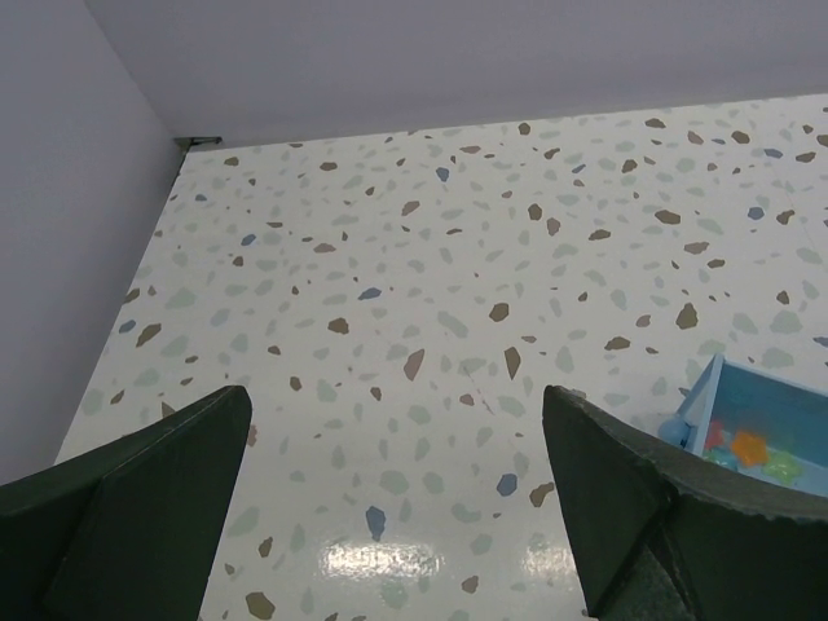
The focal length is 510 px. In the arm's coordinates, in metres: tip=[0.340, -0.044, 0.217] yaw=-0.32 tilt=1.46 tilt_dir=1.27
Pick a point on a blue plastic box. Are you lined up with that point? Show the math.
Blue plastic box: at (734, 400)
Where the gripper would land if it went straight down: (455, 542)
Error right in the image ≈ 0.174 m
Error up in the image ≈ 0.065 m
Image right, in the arm's axes = (cos(yaw), sin(yaw)) = (cos(-0.32), sin(-0.32)) = (0.949, -0.315)
Image up, in the arm's axes = (-sin(yaw), cos(yaw)) = (0.315, 0.949)
Move = error right · image right + error up · image up = 0.174 · (0.949, -0.315) + 0.065 · (0.315, 0.949) = (0.186, 0.007) m
New position = tip + move = (0.340, -0.044) + (0.186, 0.007) = (0.526, -0.037) m
Distance to move = √(0.186² + 0.007²) = 0.186 m
Lined up (within 0.02 m)? 0.186 ≥ 0.02, so no
